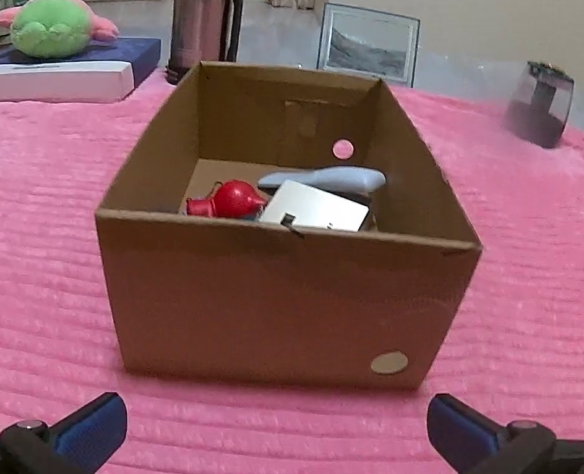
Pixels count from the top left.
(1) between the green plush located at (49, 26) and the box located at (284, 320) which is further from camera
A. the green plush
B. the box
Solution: A.
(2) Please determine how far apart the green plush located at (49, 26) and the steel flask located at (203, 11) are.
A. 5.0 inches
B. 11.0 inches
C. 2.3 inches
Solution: B.
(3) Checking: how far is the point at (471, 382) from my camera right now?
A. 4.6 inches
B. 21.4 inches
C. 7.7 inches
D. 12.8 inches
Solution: D.
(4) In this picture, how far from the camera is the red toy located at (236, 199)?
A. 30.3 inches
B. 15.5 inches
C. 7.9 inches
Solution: B.
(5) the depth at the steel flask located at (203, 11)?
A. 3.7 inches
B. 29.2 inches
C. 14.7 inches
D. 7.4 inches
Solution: B.
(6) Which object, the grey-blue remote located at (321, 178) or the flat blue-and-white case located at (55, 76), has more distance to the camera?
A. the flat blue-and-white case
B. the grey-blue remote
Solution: A.
